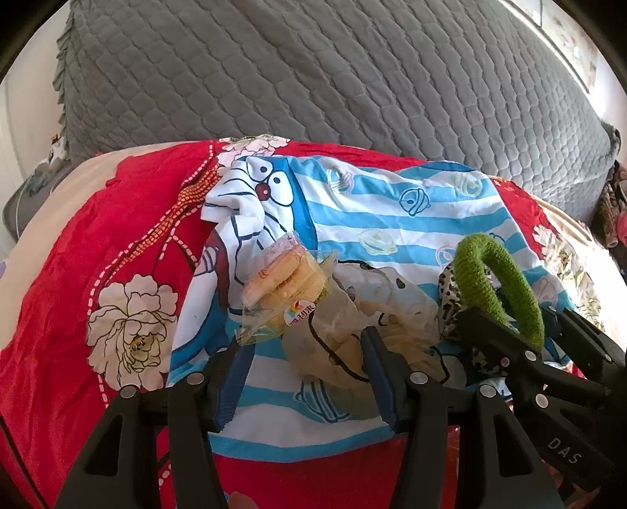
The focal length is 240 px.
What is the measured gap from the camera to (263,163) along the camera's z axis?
213mm

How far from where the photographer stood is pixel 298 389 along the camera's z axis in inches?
4.88

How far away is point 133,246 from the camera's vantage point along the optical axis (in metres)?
0.179

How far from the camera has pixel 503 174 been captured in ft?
1.486

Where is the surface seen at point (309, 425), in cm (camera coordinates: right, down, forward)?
(-0.1, 7.1, 9.2)

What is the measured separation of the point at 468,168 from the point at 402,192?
0.098 meters

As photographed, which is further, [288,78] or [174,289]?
[288,78]

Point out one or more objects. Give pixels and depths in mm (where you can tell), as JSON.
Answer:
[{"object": "red floral bedspread", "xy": [129, 250], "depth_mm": 175}, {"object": "clear-wrapped yellow snack cake", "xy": [282, 289]}]

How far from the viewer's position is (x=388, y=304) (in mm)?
126

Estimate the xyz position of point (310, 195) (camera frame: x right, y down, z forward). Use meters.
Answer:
(0.000, -0.070, 0.228)

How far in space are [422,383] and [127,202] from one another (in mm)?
310

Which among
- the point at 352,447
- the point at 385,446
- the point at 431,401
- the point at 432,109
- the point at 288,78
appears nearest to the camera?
the point at 431,401

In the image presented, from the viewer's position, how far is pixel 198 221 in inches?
7.84

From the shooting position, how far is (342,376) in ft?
0.357

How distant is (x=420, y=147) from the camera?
420mm

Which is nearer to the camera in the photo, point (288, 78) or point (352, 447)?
point (352, 447)

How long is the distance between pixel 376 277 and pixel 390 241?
0.338ft

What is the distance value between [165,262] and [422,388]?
7.70 inches
